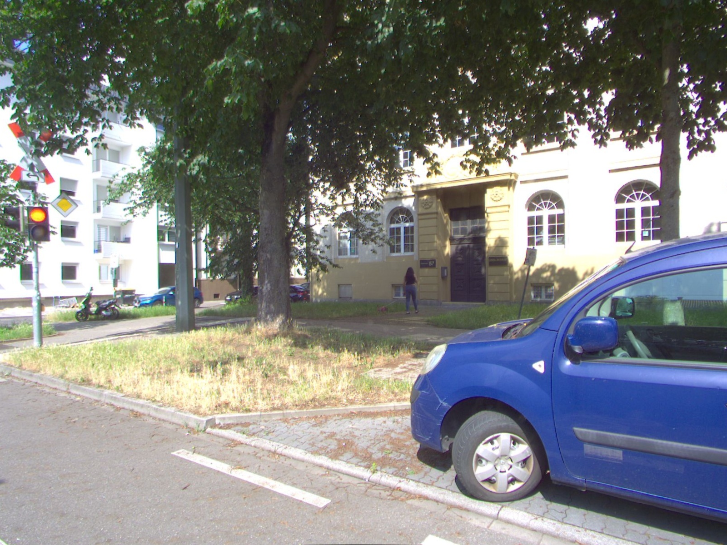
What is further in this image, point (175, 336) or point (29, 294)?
point (29, 294)

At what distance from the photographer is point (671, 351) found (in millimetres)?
3697

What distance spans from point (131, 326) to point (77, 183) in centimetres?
2259

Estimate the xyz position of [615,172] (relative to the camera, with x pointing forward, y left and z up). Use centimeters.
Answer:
(1719, -956, 366)

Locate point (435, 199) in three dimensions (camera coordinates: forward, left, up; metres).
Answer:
(20.64, -3.28, 3.24)

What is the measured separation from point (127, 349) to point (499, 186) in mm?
15575

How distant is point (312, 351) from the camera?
26.1 ft

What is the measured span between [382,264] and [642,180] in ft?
37.3

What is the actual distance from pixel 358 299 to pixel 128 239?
20853 mm

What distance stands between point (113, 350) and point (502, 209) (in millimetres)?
15566

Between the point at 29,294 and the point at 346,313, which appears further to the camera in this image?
the point at 29,294

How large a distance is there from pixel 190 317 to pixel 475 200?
1356cm

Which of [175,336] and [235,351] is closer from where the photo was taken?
[235,351]

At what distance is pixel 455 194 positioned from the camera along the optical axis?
20.9 metres

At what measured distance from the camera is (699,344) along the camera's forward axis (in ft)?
11.9

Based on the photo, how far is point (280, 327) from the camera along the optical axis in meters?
9.65

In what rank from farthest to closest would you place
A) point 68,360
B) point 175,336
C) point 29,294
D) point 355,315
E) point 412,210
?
point 29,294 → point 412,210 → point 355,315 → point 175,336 → point 68,360

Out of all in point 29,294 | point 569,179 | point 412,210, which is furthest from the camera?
point 29,294

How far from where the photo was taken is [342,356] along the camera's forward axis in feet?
25.2

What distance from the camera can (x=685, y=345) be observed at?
3682mm

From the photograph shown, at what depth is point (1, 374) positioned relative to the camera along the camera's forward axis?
23.5 feet

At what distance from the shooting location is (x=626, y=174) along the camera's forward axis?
16963mm

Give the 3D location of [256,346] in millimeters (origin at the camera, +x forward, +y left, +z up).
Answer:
(8603, 2095, -1387)
